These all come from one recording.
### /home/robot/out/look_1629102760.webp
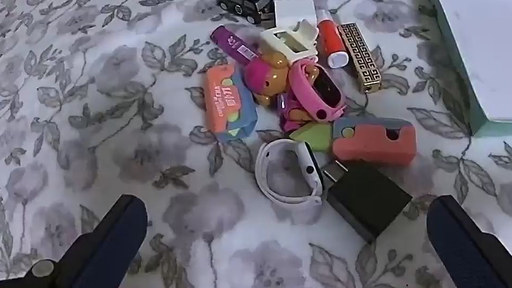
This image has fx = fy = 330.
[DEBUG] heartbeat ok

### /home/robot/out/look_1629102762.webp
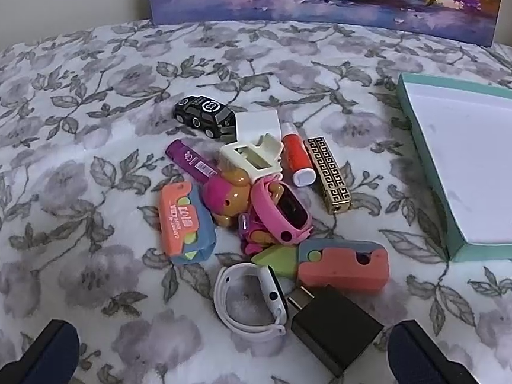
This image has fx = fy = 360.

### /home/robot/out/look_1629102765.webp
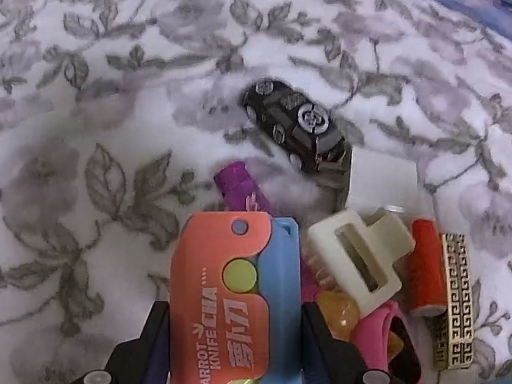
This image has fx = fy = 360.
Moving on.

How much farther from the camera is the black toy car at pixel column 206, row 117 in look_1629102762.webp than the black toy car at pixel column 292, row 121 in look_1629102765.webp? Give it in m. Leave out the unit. 0.156
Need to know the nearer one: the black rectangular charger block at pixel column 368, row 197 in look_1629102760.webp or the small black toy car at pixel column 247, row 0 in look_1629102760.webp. black rectangular charger block
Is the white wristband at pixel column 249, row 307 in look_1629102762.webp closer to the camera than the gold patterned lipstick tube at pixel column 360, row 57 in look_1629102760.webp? yes
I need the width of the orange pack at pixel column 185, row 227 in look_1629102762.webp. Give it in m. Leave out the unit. 0.042
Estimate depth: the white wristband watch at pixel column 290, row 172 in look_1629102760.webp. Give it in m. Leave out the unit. 0.266
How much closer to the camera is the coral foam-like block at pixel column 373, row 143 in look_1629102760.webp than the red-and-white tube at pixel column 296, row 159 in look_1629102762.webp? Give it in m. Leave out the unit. 0.058
